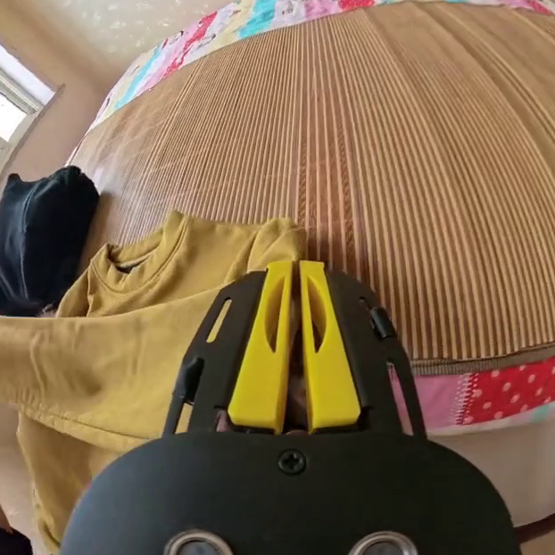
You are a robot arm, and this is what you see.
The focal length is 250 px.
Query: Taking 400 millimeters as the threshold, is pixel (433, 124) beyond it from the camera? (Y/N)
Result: N
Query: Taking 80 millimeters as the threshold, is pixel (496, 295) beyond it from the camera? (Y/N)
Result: Y
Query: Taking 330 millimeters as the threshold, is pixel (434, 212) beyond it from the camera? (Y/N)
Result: N
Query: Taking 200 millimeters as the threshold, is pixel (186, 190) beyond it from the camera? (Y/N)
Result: Y
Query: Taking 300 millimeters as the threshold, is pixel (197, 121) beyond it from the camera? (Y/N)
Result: Y
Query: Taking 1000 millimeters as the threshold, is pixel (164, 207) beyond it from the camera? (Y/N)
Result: N
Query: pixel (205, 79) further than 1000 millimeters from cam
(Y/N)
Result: N
